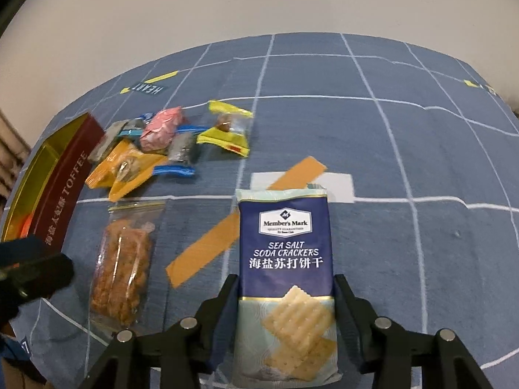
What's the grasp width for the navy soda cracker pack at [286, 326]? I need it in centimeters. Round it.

The navy soda cracker pack at [286, 326]: about 5 cm.

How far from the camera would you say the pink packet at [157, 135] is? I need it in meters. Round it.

About 0.17 m.

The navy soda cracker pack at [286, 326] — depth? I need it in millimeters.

I'd say 100 mm.

